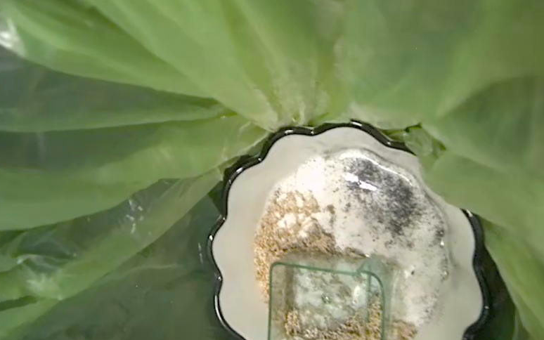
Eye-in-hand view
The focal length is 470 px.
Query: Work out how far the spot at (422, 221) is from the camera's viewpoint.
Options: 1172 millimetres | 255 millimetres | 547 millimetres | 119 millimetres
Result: 255 millimetres
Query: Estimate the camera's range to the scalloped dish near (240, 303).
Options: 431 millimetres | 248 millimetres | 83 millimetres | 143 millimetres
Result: 248 millimetres
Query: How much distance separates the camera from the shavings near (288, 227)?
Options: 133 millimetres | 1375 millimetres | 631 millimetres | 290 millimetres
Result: 290 millimetres
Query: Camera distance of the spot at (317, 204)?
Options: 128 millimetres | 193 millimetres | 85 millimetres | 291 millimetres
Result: 291 millimetres
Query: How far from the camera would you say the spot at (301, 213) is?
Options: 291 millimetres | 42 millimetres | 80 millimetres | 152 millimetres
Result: 291 millimetres
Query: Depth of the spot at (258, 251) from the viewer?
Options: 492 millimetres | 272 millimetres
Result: 272 millimetres
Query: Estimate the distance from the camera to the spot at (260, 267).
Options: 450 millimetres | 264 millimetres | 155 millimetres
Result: 264 millimetres
